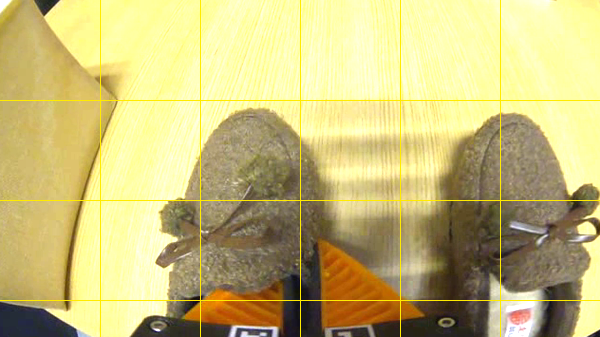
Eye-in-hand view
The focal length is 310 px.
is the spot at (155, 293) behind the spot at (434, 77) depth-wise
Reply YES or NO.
NO

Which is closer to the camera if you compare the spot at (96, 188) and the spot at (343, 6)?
the spot at (96, 188)

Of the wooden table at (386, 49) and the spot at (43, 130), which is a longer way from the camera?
the wooden table at (386, 49)

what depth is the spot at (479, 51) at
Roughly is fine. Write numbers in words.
two hundred fifty millimetres

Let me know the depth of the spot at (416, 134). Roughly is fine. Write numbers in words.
two hundred twenty-six millimetres

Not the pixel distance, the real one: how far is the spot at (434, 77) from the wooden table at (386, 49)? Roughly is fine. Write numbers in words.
fifty-six millimetres

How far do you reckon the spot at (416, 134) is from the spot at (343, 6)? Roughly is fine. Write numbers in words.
one hundred ninety-six millimetres

